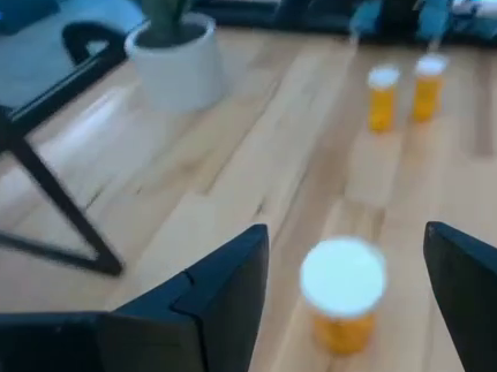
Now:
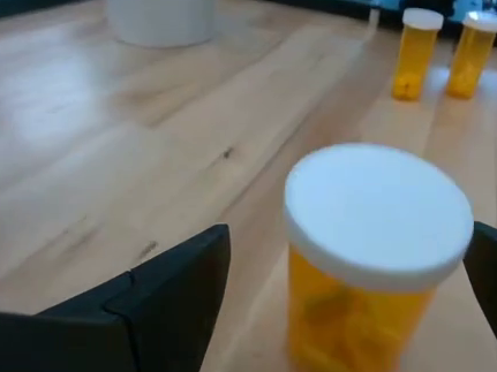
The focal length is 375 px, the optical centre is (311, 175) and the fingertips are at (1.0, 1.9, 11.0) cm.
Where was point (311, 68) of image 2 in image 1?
[307, 107]
